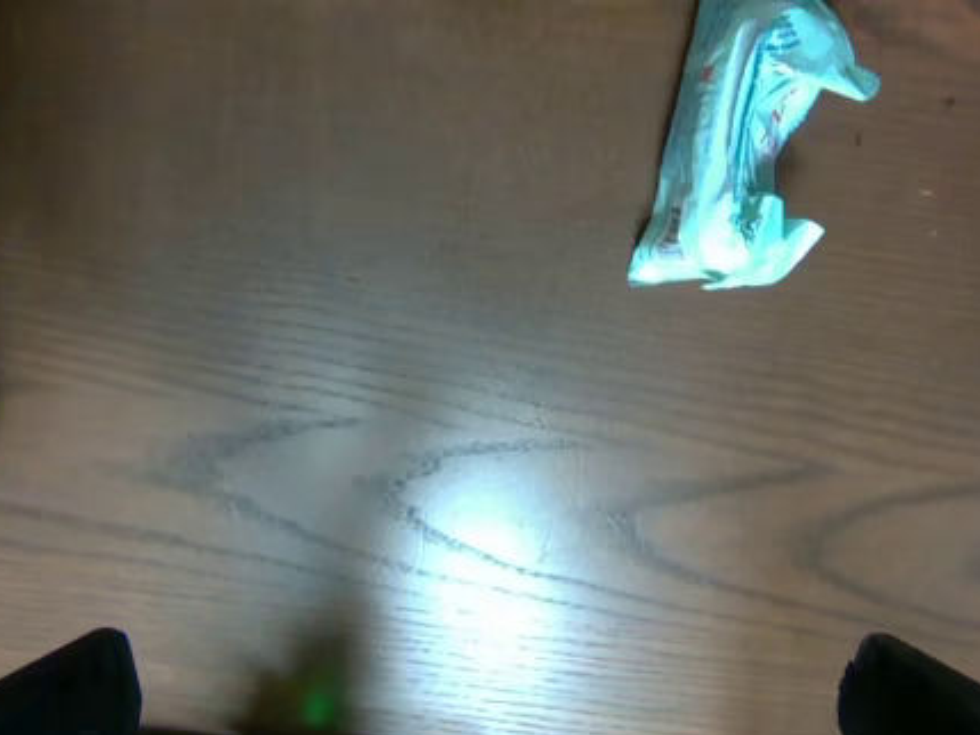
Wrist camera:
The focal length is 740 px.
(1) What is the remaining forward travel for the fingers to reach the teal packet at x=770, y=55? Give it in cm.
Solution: Around 20.3 cm to go.
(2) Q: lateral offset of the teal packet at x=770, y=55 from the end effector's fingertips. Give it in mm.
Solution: For the teal packet at x=770, y=55: 95 mm to the right.
